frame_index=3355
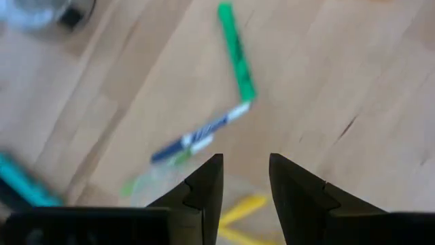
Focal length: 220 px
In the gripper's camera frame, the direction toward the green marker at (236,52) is up.
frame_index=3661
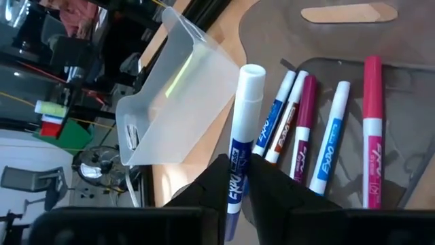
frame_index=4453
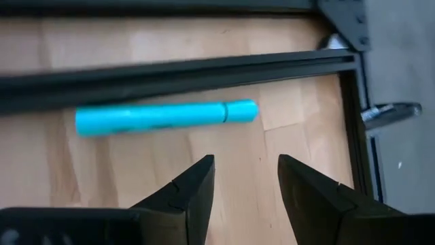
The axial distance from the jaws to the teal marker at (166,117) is 4cm.
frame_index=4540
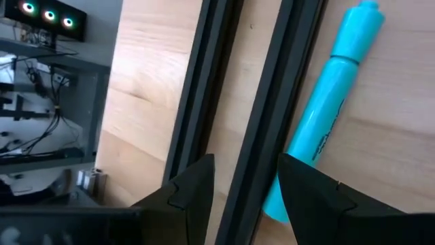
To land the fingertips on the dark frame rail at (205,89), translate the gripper 2cm left, 3cm up and 5cm forward.
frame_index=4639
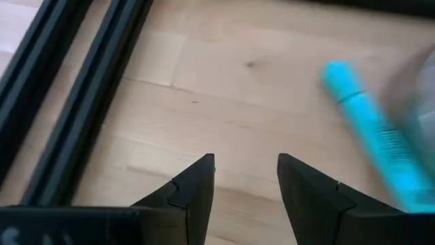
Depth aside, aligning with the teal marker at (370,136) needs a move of 9cm right and 0cm up.
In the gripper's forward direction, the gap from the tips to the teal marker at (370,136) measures 3cm.
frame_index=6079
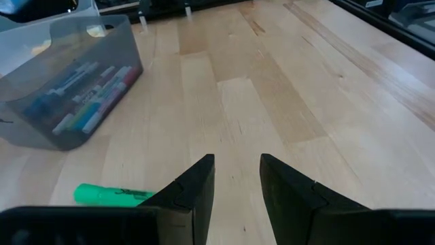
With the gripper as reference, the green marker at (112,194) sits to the left.
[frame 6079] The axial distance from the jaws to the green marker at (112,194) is 6cm.
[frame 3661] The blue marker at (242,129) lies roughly 3cm from the fingertips.
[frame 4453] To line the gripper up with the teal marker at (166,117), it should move 4cm left and 1cm up.
